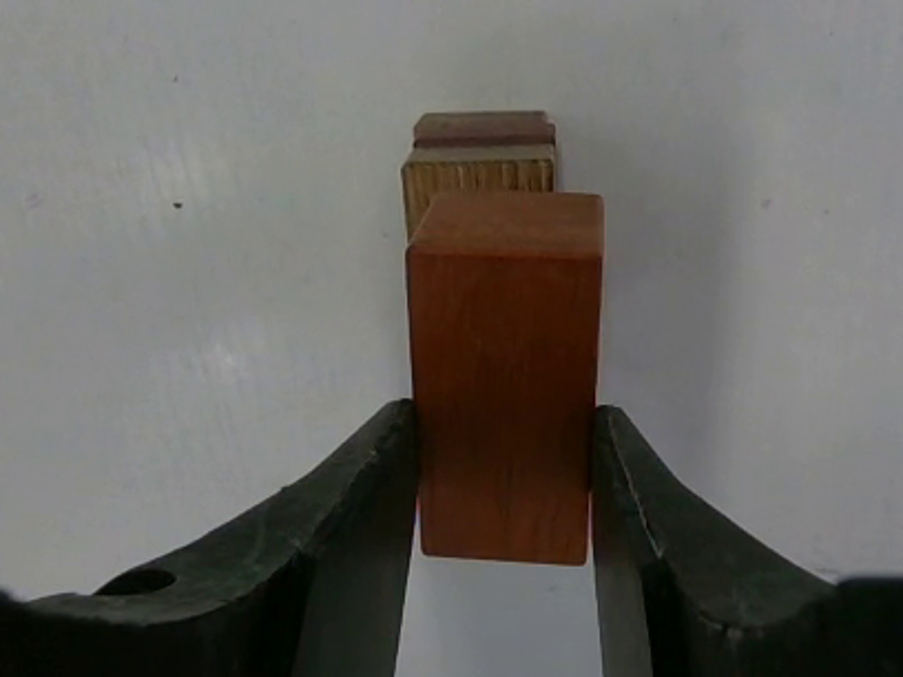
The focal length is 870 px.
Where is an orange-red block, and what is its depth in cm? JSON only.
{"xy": [505, 368], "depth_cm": 14.2}
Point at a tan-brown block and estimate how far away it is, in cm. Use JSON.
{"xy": [476, 175], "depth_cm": 17.0}
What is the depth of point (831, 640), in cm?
3.6
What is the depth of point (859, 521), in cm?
25.0
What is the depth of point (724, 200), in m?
0.213
